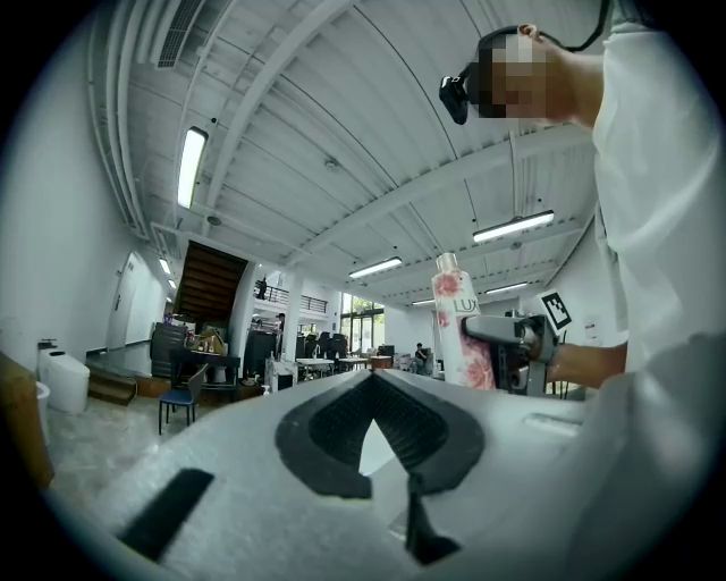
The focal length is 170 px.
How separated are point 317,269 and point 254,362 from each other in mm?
2484

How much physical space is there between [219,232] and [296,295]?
6.548ft

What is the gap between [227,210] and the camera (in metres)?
2.060

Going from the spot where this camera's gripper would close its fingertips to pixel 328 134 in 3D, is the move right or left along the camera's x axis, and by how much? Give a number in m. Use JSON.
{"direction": "left", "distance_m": 0.353}

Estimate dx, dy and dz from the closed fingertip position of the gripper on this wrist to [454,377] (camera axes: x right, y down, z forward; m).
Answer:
(0.099, 0.055, 0.069)

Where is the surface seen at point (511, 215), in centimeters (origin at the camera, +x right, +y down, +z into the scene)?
(218.9, -109.5, 200.3)

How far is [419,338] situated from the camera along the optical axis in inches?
213.52

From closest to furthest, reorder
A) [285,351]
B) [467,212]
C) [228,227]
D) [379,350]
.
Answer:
[467,212] < [228,227] < [285,351] < [379,350]

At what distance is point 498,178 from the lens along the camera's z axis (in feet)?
4.933

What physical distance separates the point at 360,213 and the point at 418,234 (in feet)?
3.540

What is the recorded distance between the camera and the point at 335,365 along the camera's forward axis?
13.674 feet

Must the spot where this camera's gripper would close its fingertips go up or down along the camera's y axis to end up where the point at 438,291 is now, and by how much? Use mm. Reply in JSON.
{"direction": "up", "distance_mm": 48}

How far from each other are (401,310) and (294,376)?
405.7 centimetres

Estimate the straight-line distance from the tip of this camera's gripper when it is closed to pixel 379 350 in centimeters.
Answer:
587.3

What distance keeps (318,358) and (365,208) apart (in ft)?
11.398

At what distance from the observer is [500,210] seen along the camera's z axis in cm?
196.2

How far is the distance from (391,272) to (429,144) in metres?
2.904

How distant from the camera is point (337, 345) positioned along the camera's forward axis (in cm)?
455.5

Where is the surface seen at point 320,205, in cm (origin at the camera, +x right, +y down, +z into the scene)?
(-61.7, -111.3, 215.8)

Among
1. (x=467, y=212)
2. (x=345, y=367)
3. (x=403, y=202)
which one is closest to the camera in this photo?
(x=403, y=202)

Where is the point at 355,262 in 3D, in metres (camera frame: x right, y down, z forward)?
(-0.225, -0.551, 3.747)

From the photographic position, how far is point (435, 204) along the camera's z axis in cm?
206.2

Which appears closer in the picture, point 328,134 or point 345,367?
point 328,134

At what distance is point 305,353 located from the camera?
3.904 metres

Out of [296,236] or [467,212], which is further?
[296,236]

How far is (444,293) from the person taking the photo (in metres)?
0.219
